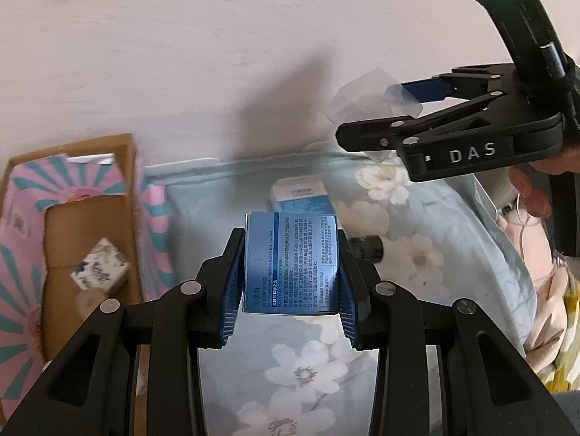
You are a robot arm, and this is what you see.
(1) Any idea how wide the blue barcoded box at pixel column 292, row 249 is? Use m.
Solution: I'd estimate 0.034 m.
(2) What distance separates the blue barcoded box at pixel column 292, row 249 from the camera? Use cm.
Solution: Close to 10.1 cm.
